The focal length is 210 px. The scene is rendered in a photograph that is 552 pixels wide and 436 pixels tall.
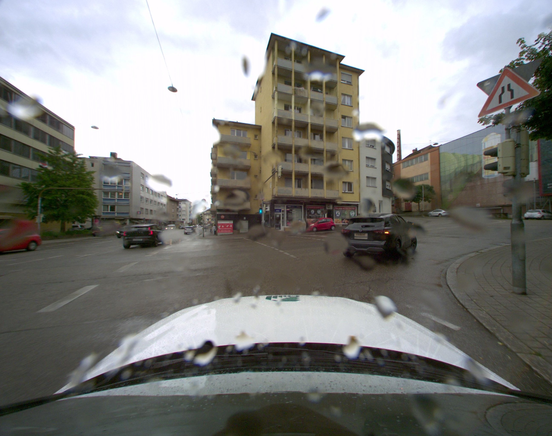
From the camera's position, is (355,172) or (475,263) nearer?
(475,263)

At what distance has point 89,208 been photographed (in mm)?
29218

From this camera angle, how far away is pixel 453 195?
48790 mm

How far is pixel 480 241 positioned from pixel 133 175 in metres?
56.0

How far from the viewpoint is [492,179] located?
135 feet

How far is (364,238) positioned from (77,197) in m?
35.9

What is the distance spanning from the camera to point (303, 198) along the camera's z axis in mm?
25247

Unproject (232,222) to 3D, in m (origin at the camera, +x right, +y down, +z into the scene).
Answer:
(-6.50, 0.74, 28.26)

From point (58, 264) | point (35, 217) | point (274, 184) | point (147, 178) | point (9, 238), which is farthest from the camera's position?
point (147, 178)

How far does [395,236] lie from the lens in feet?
21.2

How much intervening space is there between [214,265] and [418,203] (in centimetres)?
6595

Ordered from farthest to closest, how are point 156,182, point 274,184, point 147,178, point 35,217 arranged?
point 156,182
point 147,178
point 35,217
point 274,184

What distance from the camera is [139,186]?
161 feet

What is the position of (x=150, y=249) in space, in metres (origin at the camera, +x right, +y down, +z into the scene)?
(-7.77, 1.94, 12.43)

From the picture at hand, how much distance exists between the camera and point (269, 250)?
9.67 m

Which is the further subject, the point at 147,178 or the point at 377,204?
the point at 147,178

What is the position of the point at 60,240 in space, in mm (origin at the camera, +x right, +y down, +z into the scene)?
(-26645, 2840, 25048)

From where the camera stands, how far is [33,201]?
26612 millimetres

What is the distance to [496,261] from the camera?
6067mm

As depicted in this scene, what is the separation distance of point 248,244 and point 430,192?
172ft

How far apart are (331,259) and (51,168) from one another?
40.3 meters

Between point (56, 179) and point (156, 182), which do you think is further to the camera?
point (156, 182)

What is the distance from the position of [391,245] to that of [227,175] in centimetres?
2567
